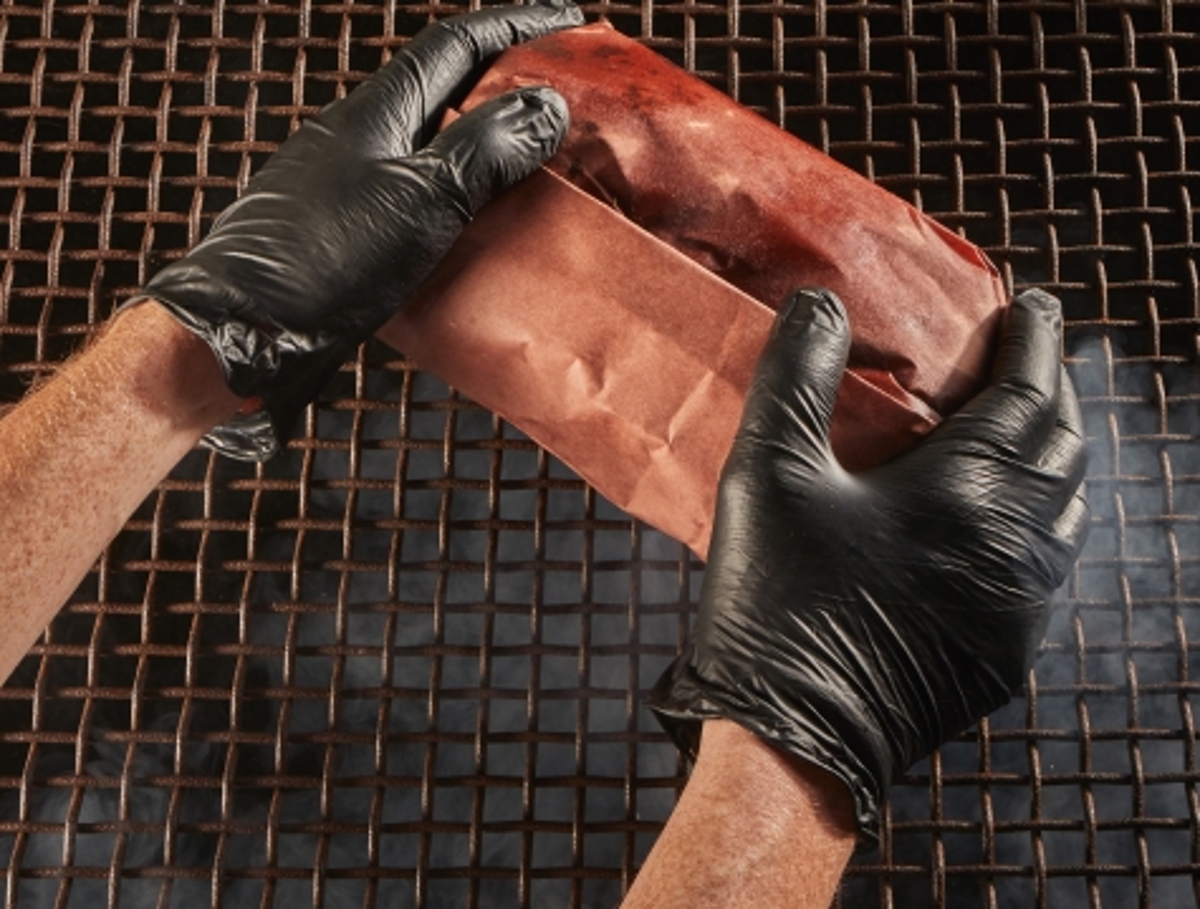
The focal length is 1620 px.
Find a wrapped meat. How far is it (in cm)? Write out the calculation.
Location: (688, 284)
Opposite edges: (456, 248), (991, 334)
Span in the image = √((991 − 456)² + (334 − 248)²) = 542 px
Physical span ≈ 19.8 cm
Depth = focal length × physical span / span in the image = 1620 × 19.8 / 542 = 59.2 cm
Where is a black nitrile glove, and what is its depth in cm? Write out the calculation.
Location: (882, 559)
Opposite edges: (766, 736), (1049, 296)
Span in the image = √((1049 − 766)² + (736 − 296)²) = 523 px
Physical span ≈ 18.4 cm
Depth = focal length × physical span / span in the image = 1620 × 18.4 / 523 = 57.0 cm
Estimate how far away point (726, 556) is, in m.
0.58
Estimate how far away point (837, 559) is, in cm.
56.9
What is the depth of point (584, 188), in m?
0.60
